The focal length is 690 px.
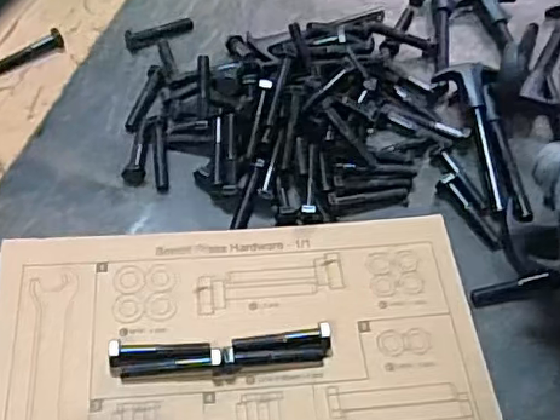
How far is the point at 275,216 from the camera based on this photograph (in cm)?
49.9

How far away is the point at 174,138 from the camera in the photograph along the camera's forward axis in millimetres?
524

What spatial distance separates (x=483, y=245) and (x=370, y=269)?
89mm

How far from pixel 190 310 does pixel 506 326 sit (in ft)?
0.68

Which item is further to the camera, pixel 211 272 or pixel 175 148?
pixel 175 148

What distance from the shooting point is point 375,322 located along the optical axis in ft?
1.46

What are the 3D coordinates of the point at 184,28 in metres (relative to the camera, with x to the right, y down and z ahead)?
(-0.084, -0.160, 0.608)

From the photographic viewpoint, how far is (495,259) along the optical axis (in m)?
0.48

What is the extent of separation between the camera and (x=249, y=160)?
1.666 ft

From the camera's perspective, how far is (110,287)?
44.6 cm

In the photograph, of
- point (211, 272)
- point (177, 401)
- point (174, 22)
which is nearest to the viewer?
point (177, 401)

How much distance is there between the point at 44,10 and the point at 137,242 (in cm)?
27.8

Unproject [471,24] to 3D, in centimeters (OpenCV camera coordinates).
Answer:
(17.4, -16.8, 63.5)

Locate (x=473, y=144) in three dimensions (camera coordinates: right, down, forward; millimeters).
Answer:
(150, -51, 543)

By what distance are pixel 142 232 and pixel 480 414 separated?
244 millimetres

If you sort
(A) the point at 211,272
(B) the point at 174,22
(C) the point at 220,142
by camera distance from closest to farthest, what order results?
(A) the point at 211,272 < (C) the point at 220,142 < (B) the point at 174,22

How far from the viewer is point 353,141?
518 millimetres

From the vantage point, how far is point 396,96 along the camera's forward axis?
0.57 m

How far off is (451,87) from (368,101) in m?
0.08

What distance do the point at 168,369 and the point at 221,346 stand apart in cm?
3.4

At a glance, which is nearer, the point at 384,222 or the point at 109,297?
the point at 109,297

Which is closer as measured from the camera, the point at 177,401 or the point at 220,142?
the point at 177,401

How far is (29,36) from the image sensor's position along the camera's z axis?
0.60m
